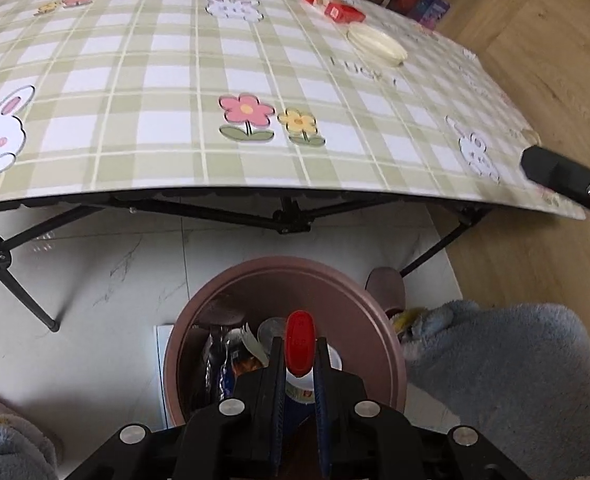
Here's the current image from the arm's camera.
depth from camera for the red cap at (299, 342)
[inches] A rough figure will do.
The depth is 5 in.

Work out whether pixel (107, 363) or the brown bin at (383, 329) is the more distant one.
Pixel (107, 363) is the farther one.

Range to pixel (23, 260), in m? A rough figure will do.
The camera is 0.52 m from pixel (23, 260).

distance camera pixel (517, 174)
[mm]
376 mm, roughly.

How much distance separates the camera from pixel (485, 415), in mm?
It's 291 mm away.

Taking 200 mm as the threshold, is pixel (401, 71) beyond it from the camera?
Yes

